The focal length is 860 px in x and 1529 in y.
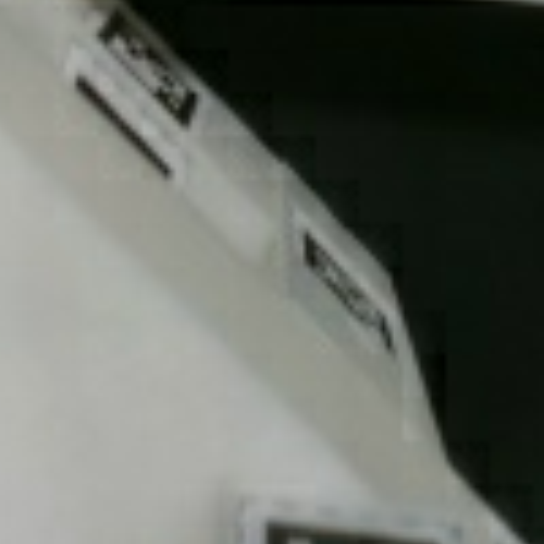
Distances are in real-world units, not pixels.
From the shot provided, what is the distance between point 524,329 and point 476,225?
1.9cm

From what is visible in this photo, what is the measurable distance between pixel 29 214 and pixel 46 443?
1.5 centimetres

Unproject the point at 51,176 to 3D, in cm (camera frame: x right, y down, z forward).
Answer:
(-2.4, -0.6, 9.6)

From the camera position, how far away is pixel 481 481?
20.5 centimetres

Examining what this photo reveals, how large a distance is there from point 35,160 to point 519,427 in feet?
0.46

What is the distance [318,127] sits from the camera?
0.20 metres

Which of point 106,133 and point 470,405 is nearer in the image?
point 106,133

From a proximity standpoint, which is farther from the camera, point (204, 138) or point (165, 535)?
point (204, 138)

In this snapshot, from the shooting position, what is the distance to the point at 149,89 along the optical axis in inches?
6.54

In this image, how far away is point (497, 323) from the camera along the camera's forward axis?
0.656 feet

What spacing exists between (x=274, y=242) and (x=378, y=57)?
0.06m

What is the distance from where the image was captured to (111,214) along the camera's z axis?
99 mm

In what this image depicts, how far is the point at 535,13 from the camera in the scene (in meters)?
0.19

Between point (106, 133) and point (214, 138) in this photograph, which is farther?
point (214, 138)

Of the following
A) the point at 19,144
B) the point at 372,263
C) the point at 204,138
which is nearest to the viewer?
the point at 19,144

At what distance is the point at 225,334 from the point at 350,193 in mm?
101

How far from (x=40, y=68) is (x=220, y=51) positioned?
8.2 cm

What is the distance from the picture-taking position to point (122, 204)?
0.10 metres

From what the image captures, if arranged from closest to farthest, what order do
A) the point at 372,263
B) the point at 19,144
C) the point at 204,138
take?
the point at 19,144
the point at 204,138
the point at 372,263

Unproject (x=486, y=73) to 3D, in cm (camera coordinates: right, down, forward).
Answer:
(4.9, -2.6, 19.3)

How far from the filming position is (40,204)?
0.10 m

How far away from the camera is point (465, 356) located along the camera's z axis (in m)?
0.20

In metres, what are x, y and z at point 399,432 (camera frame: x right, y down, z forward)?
(0.017, 0.012, 0.115)
